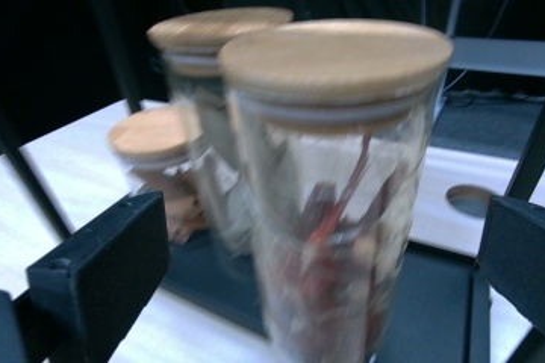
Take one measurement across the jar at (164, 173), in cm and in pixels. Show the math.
Actual span ≈ 9.4 cm
Edges: (136, 112), (191, 231)
Span in the image = √((191 − 136)² + (231 − 112)²) = 131 px
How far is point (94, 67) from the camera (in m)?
1.28
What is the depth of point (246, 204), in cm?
19.4
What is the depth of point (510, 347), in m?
0.19
